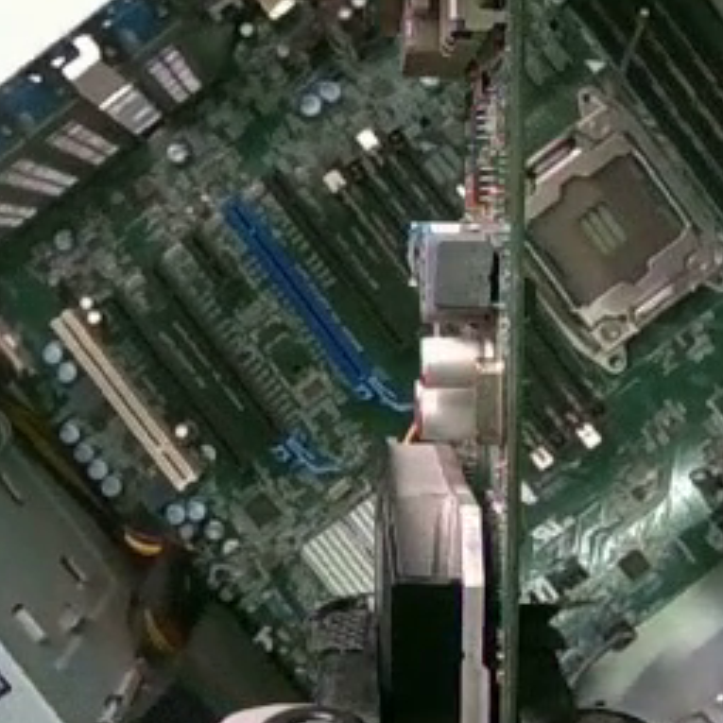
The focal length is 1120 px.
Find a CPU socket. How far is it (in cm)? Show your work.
Position in the image: (622, 245)
Endpoints: (538, 153), (667, 308)
Span in pixels = √((667 − 538)² + (308 − 153)²) = 202 px
Physical span ≈ 8.2 cm
Distance = focal length × physical span ÷ span in pixels = 1120 × 8.2 ÷ 202 = 45.5 cm
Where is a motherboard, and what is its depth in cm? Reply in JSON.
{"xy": [208, 316], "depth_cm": 45.6}
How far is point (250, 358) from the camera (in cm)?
45.7
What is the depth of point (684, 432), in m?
0.464
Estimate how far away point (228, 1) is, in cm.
42.6
